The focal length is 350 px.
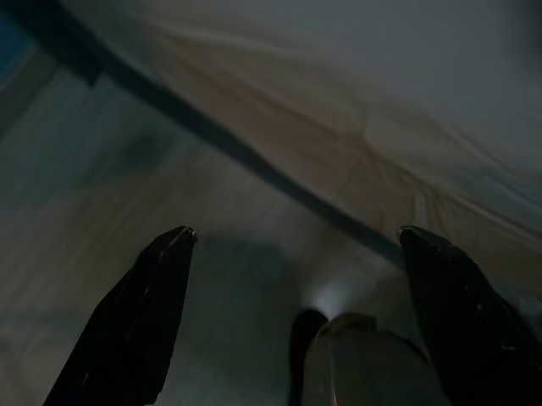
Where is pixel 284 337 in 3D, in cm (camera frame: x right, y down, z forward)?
(1.7, 22.8, 58.2)

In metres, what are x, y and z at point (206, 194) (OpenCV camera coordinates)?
(-0.125, -0.015, 0.637)

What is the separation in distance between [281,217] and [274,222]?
0.57 inches

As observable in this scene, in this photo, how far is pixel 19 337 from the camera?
58.1 cm

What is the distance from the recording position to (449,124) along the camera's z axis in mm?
243

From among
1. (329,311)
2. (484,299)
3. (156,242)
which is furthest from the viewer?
(329,311)

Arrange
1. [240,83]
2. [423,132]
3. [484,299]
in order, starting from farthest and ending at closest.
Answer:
[240,83]
[423,132]
[484,299]

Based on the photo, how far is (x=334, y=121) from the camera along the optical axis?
290mm

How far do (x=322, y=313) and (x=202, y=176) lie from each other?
0.327 m

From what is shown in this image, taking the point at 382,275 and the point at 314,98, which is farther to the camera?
the point at 382,275

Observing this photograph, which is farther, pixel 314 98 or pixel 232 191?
pixel 232 191

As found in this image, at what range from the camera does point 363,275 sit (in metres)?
0.599

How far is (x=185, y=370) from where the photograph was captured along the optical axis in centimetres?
57.4

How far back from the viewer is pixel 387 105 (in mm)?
255

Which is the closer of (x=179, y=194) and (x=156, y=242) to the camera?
(x=156, y=242)

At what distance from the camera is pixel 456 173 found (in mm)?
257

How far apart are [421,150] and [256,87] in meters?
0.153

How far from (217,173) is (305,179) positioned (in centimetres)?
27.6

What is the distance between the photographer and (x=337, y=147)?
31.7 centimetres

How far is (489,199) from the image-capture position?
0.836 ft

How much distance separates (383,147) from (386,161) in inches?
0.60

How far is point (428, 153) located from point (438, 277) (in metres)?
0.197

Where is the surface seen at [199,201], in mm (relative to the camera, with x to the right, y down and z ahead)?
(-137, -1, 634)
